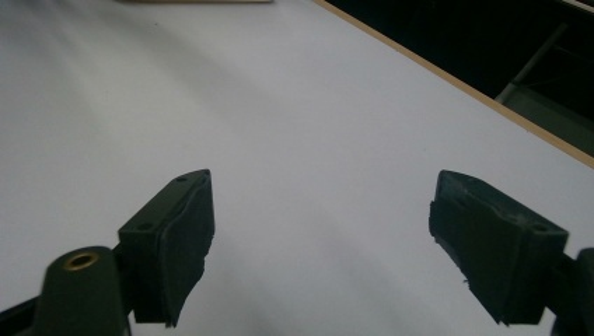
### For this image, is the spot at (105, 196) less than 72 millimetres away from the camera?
Nope

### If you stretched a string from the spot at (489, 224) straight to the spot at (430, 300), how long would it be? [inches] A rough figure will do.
Close to 5 inches.

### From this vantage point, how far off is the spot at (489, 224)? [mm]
72 millimetres from the camera.

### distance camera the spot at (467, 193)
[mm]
80 millimetres, roughly.

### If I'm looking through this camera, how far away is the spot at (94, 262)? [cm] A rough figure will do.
Maybe 6 centimetres.

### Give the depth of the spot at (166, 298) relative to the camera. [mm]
63 millimetres or so.

